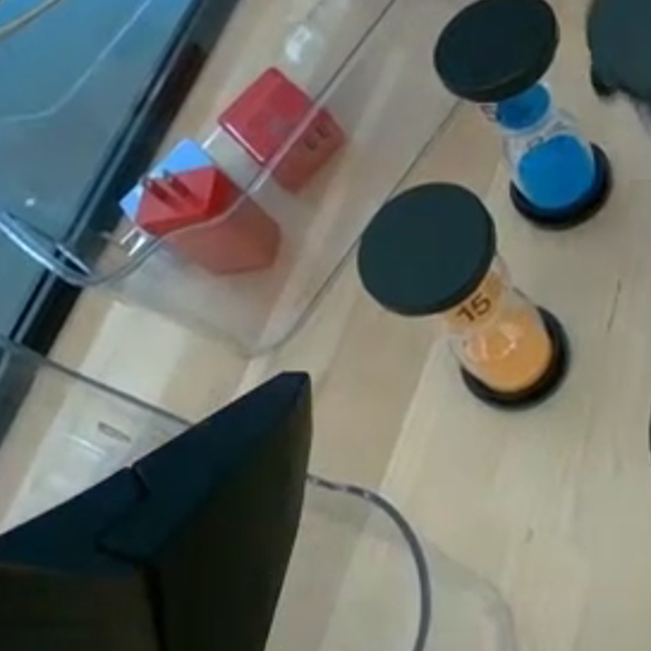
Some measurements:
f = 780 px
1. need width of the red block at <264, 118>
Around 4.2 cm.
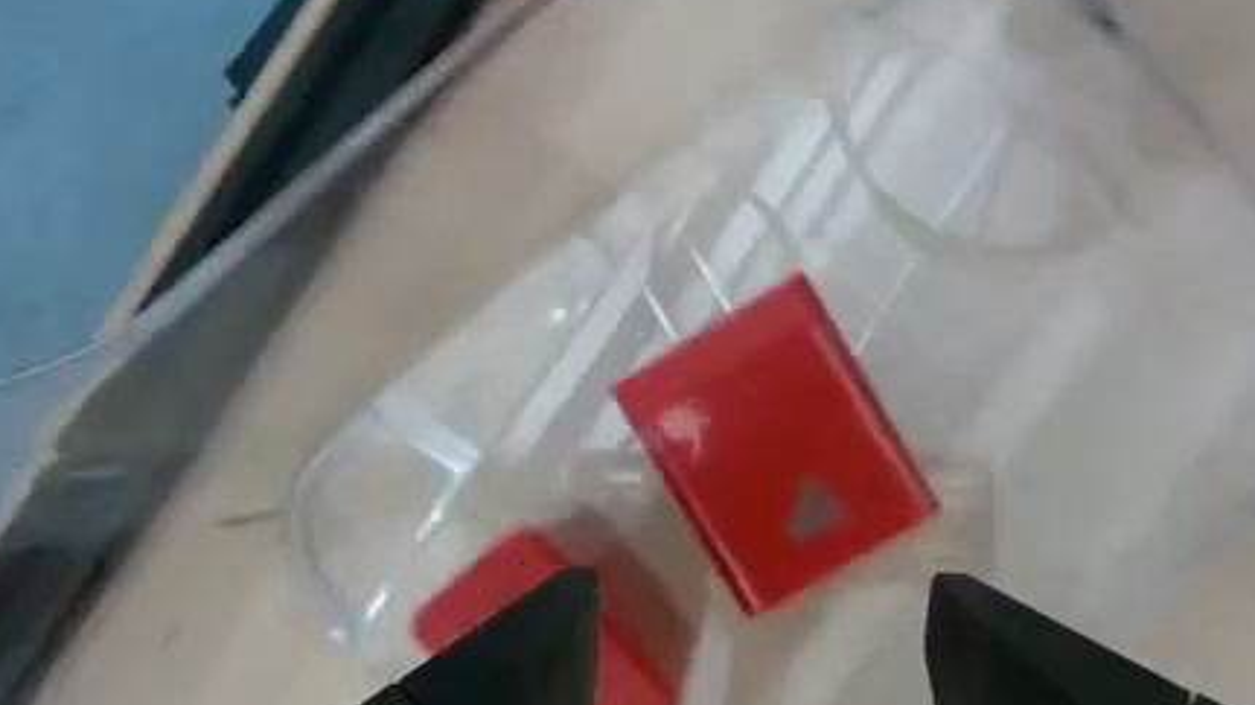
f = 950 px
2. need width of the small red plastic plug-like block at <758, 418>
Around 4.3 cm.
